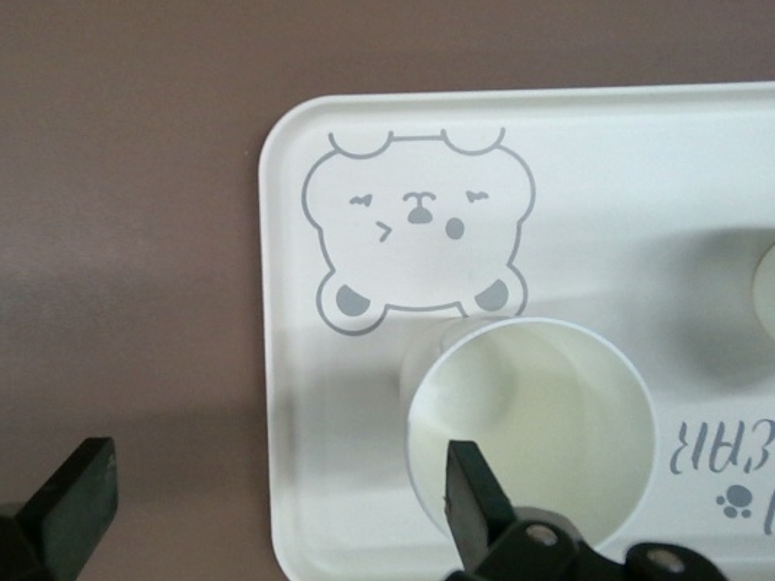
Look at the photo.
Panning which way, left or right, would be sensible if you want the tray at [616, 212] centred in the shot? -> Right
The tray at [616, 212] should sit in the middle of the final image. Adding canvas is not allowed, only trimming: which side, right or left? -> Left
